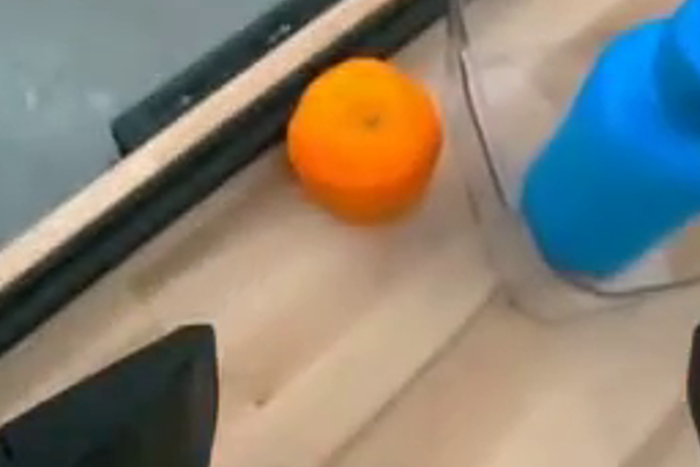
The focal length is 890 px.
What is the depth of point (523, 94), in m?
0.47
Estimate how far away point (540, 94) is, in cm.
47.4
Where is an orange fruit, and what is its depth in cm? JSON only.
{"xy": [365, 124], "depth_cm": 40.1}
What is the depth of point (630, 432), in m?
0.42
